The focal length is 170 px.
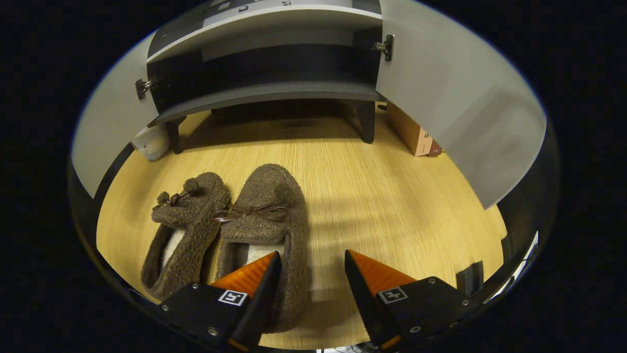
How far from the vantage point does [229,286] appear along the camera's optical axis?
0.072 meters

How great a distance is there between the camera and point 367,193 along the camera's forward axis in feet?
0.848

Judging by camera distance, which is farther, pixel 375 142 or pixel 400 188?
pixel 375 142

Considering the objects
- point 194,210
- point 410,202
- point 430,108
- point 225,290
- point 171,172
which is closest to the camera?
point 225,290

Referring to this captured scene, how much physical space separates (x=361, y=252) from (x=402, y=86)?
0.265m

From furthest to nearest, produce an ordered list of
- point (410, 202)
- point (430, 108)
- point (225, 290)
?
point (410, 202) > point (430, 108) > point (225, 290)

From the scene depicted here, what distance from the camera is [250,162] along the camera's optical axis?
30.6 cm

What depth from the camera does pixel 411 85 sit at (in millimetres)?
149

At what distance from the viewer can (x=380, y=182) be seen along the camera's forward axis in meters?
0.275

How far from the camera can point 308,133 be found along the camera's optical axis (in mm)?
373

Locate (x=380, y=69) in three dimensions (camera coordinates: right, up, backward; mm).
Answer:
(117, 211, -209)

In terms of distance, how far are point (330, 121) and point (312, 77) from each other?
146mm

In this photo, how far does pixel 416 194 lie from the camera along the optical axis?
0.255 metres

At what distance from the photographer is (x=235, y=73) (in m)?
0.393

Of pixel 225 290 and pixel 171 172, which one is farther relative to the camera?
pixel 171 172

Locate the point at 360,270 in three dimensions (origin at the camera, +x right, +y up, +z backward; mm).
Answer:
(36, -80, -101)

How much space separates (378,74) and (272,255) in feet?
1.107

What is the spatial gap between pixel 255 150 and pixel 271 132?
81 mm

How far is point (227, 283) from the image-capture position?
0.248ft

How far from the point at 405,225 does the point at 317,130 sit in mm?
304

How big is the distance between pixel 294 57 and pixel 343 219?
529 mm

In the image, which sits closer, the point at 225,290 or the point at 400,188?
the point at 225,290

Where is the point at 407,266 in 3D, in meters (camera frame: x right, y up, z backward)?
(0.134, -0.144, -0.169)
